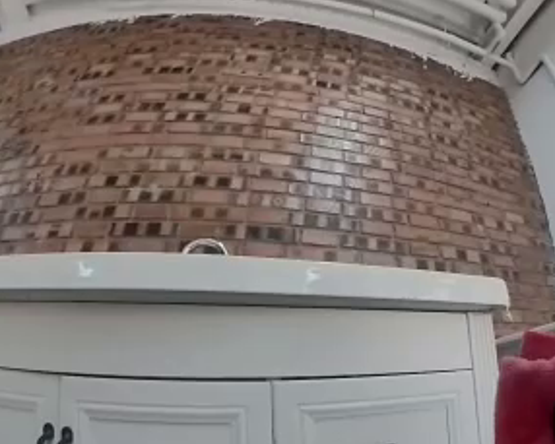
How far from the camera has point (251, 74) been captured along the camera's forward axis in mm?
1511

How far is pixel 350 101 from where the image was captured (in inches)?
56.53

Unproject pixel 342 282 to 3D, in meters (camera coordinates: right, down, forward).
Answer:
(0.080, 0.075, 0.373)

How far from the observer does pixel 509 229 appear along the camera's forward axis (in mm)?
1097

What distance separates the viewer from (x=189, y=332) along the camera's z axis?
388mm

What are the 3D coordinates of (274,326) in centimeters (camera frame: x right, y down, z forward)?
(-1.0, 13.4, 38.5)

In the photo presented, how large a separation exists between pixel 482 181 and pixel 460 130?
0.348m

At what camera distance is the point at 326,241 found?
3.385ft

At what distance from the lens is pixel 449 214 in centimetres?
111.9

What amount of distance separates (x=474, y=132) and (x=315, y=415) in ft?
5.556

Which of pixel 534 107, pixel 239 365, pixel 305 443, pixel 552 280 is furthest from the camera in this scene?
pixel 534 107

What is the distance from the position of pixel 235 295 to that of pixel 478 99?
6.517 feet

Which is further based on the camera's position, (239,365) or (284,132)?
(284,132)

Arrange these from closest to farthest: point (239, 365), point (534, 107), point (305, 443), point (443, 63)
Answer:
1. point (305, 443)
2. point (239, 365)
3. point (534, 107)
4. point (443, 63)

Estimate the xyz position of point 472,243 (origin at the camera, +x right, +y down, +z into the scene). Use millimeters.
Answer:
(787, 47, 1046)

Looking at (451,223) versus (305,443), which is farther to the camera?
(451,223)

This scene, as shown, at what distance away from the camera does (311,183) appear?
1160 mm

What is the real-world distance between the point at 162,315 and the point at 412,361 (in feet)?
1.145

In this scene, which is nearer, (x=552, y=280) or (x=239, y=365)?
(x=239, y=365)

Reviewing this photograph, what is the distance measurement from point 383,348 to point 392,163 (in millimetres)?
1040

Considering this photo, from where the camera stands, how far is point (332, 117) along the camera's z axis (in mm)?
1363

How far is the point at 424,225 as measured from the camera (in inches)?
42.48

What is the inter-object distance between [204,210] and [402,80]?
4.215 feet
